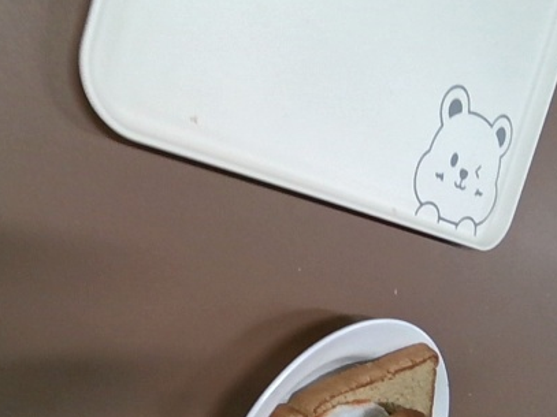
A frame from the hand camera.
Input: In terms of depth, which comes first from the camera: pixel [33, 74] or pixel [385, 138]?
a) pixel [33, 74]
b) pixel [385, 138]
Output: a
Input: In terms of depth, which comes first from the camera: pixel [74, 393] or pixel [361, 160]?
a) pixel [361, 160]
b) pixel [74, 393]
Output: b
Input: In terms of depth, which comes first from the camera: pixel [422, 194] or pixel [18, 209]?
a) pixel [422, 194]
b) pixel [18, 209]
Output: b
